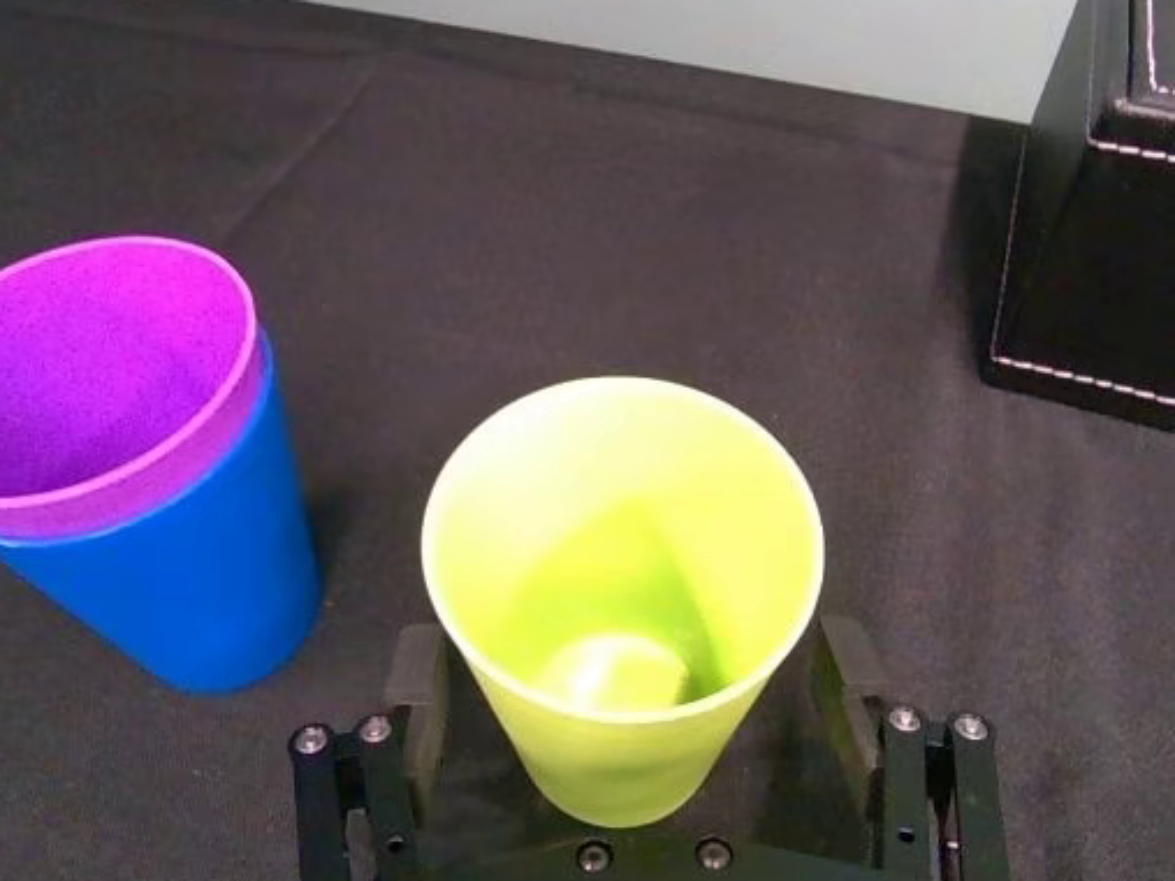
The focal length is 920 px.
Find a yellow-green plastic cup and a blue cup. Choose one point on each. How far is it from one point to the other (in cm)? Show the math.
Yellow-green plastic cup: pixel (626, 543), depth ≈ 19.2 cm
Blue cup: pixel (205, 585), depth ≈ 17.6 cm
Gap in the image plane ≈ 8.3 cm
Depth gap = 19.2 − 17.6 = 1.6 cm
Straight-line distance = √(gap in the image plane² + depth gap²) = √(8.3² + 1.6²) = 8.5 cm
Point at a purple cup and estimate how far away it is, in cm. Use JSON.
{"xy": [82, 381], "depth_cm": 19.3}
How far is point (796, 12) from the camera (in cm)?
63.4
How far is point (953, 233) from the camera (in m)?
0.322
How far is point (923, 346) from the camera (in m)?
0.285
